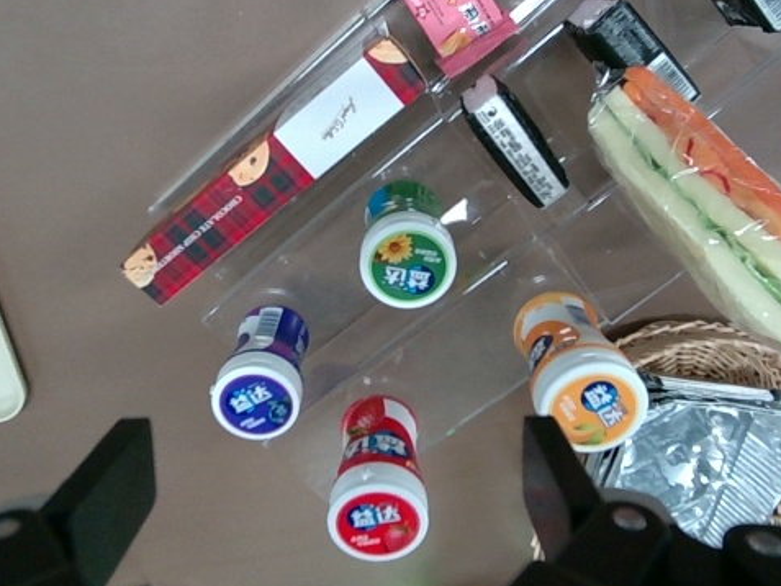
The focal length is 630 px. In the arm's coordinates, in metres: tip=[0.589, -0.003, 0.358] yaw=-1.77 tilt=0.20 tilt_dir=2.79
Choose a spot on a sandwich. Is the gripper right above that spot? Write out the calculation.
Sandwich: pixel (763, 261)
Going straight down, the gripper lands at: (385, 130)
Offset right in the picture: about 0.177 m
Offset up in the picture: about -0.017 m
Picture right, in the arm's axes = (cos(yaw), sin(yaw)) = (cos(-1.77), sin(-1.77)) = (-0.198, -0.980)
Picture up, in the arm's axes = (-sin(yaw), cos(yaw)) = (0.980, -0.198)
Move = offset right * picture right + offset up * picture up = 0.177 * (-0.198, -0.980) + (-0.017) * (0.980, -0.198) = (-0.052, -0.170) m
Goal = tip + move = (0.589, -0.003) + (-0.052, -0.170) = (0.537, -0.173) m
Length of the move = sqrt((-0.052)^2 + (-0.170)^2) = 0.178 m
Lined up (within 0.02 m)? 0.178 >= 0.02, so no
